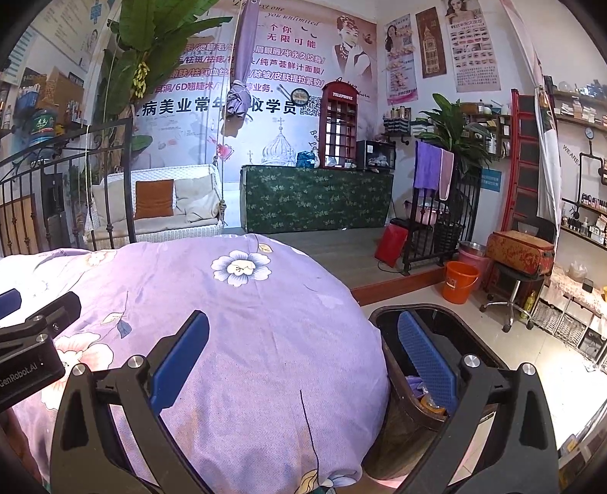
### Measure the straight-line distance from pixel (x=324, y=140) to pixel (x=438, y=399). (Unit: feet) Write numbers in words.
ten feet

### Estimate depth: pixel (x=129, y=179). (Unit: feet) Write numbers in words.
three feet

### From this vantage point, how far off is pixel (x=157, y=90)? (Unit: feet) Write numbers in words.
six feet

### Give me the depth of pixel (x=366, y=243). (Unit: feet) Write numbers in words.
eight feet

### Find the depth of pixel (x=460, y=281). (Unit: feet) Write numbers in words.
five feet

